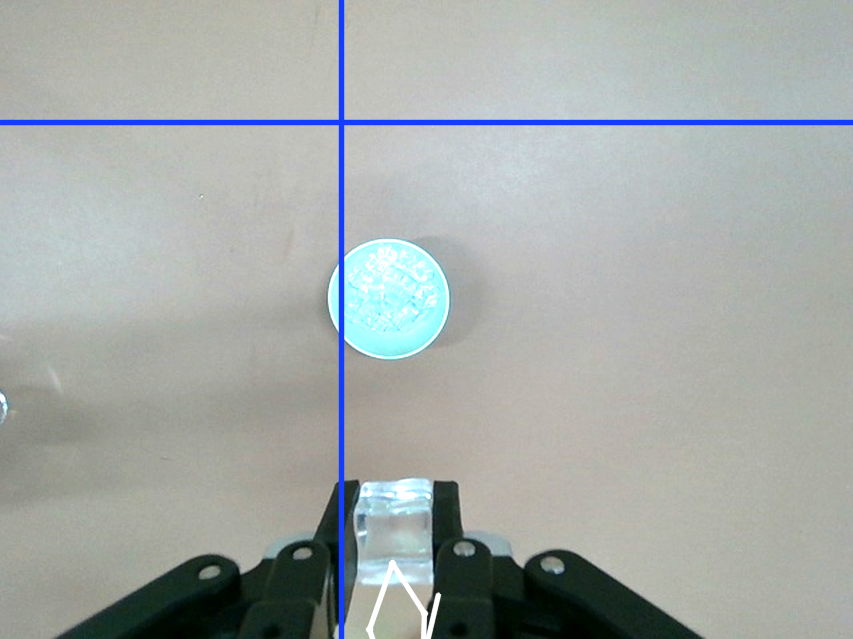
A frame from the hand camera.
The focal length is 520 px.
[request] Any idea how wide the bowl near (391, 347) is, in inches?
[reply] approximately 5.4 in
